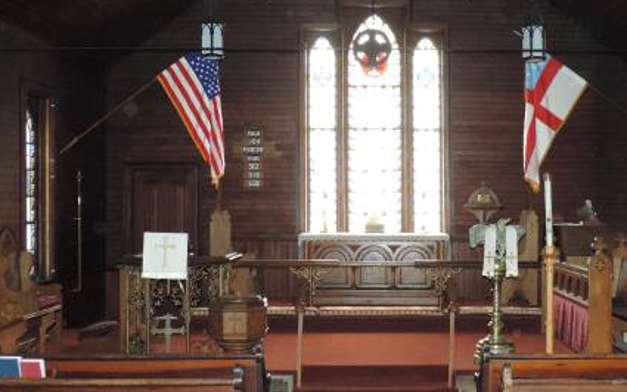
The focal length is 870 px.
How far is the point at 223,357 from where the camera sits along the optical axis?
4719 millimetres

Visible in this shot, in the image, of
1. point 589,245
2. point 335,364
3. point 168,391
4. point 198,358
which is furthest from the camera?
point 589,245

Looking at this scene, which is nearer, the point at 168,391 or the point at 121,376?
the point at 168,391

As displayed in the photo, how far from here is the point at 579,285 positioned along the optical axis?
25.6ft

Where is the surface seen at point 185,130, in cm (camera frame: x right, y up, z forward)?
(-170, 87, 1194)

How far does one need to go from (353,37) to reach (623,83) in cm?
373

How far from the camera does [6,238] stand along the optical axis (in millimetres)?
8734

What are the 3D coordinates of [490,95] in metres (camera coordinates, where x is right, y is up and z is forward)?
(2.40, 1.37, 11.71)

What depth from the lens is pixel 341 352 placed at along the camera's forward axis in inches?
297

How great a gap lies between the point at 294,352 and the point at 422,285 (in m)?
3.19

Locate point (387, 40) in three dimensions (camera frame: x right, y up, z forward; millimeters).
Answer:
(975, 2041, 11495)

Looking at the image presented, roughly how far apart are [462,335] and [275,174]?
412cm

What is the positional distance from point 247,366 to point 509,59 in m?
8.11

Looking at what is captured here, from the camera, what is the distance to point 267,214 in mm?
11825

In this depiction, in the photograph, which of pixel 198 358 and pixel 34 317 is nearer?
pixel 198 358

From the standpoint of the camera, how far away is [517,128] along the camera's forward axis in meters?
11.6

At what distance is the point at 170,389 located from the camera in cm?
393

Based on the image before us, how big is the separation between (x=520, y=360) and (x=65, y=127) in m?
7.57

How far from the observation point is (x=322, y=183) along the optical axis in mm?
11998

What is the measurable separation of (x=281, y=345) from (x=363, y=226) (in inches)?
152

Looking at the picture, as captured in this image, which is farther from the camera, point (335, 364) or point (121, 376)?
point (335, 364)

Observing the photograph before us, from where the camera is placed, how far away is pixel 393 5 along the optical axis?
1195cm

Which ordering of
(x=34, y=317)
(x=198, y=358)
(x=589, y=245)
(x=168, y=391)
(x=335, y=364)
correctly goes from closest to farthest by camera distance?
(x=168, y=391)
(x=198, y=358)
(x=335, y=364)
(x=34, y=317)
(x=589, y=245)
